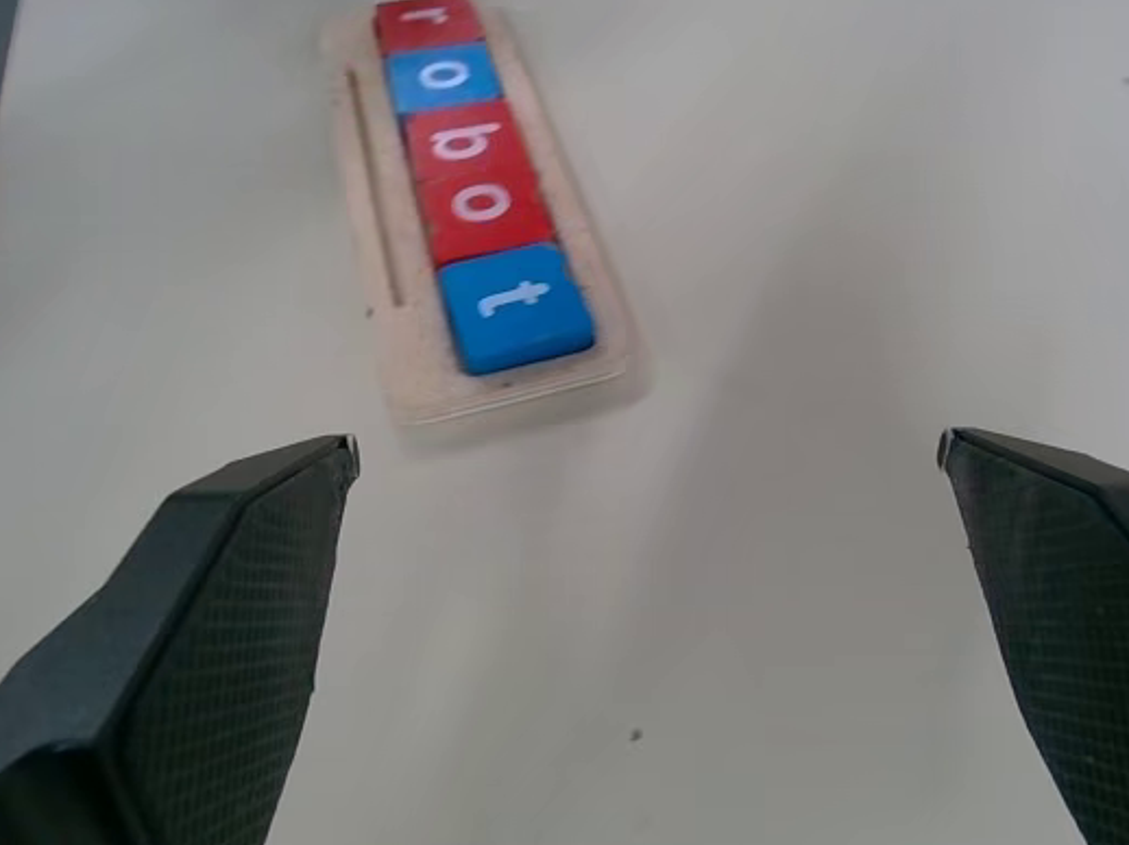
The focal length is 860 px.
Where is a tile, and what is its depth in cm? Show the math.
Location: (517, 308)
Edges: (451, 323), (578, 292)
Apparent span = √((578 - 451)² + (323 - 292)²) = 131 px
True span ≈ 3.3 cm
Distance from the camera = focal length · true span / apparent span = 860 · 3.3 / 131 = 21.7 cm
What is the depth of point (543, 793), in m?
0.155
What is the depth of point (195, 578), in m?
0.065
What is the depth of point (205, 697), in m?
0.064
